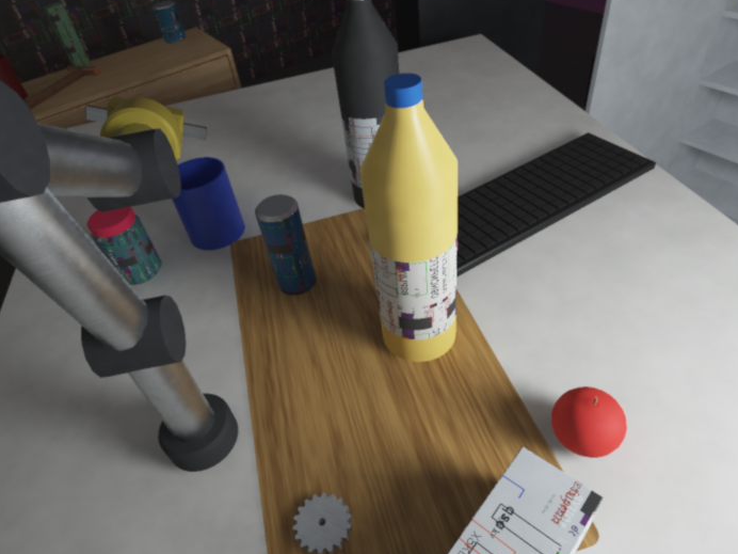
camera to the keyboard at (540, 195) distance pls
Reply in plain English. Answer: About 0.773 meters.
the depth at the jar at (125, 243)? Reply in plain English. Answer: It's roughly 0.701 meters from the lens.
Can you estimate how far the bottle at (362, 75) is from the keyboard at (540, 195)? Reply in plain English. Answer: Close to 0.315 meters.
